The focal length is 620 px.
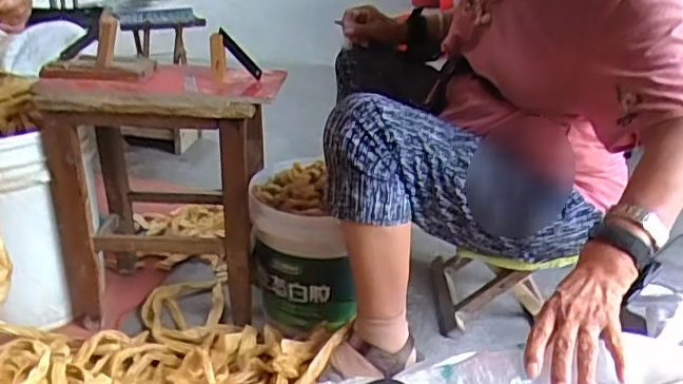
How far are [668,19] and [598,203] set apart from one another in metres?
0.29

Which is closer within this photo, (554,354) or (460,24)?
(554,354)

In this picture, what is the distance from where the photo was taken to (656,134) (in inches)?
29.15

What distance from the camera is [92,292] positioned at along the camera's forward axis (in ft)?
3.57

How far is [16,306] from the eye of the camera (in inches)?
41.79

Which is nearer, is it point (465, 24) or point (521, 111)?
point (521, 111)

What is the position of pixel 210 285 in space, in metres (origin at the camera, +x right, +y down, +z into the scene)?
(-0.266, 0.189, 1.257)

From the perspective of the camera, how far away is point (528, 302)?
1.19 metres

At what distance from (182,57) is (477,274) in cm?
148.6

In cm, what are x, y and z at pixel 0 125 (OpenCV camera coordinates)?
(-56.1, -11.0, 102.2)

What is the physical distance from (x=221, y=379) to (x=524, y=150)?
56.9 centimetres

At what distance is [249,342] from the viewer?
3.386ft

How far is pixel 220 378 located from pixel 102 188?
1.486ft

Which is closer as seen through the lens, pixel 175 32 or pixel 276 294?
pixel 276 294

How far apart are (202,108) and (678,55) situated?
2.078 feet

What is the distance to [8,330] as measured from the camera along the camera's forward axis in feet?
3.43

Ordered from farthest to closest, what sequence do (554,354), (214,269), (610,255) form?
(214,269) > (610,255) > (554,354)

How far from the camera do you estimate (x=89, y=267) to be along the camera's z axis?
3.482 ft

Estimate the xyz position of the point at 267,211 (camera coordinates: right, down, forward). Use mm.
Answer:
(-120, 32, 1007)

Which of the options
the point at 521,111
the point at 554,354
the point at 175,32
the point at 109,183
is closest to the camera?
the point at 554,354

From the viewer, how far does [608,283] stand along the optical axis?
2.181ft

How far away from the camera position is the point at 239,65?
0.99 meters

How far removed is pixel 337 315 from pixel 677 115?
62.1 cm
